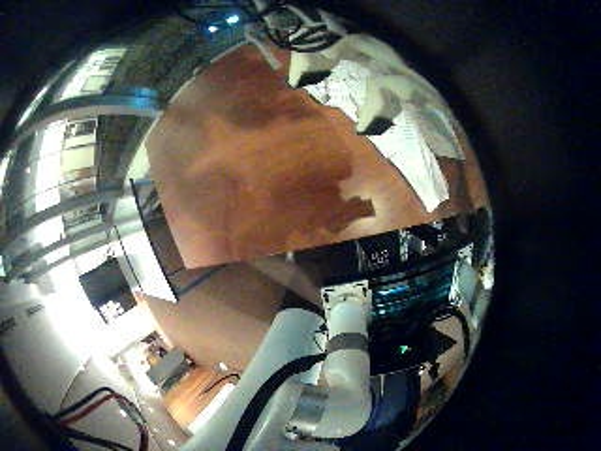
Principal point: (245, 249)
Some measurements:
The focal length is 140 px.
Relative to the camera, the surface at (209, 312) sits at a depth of 215.0 cm.
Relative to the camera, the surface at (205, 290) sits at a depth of 193.9 cm.
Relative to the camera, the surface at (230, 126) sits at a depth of 26.7 cm.
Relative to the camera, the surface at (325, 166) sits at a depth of 21.4 cm.
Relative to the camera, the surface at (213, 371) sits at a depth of 382.4 cm.
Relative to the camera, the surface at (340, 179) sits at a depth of 20.9 cm.
